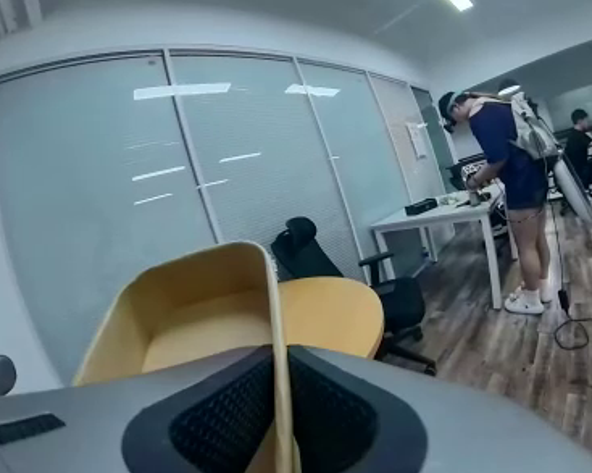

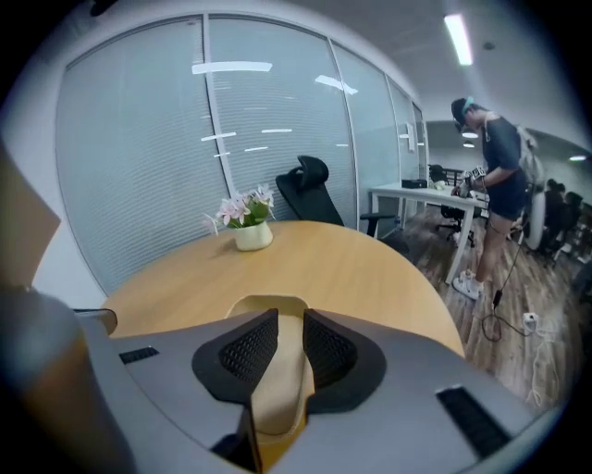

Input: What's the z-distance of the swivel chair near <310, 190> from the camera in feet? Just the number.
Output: 2.6
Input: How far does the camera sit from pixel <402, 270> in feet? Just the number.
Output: 0.8
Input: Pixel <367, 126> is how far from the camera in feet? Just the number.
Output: 3.5
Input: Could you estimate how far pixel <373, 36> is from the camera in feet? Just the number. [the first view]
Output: 8.4
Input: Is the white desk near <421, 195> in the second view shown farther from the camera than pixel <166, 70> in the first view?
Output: no
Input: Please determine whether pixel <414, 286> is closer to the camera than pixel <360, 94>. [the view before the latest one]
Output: yes
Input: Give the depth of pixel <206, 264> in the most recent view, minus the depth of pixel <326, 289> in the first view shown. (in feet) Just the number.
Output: -1.9
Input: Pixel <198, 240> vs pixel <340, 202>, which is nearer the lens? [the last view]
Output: pixel <198, 240>
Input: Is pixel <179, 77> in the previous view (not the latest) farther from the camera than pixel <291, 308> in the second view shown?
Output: yes
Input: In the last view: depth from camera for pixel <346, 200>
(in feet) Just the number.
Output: 3.8
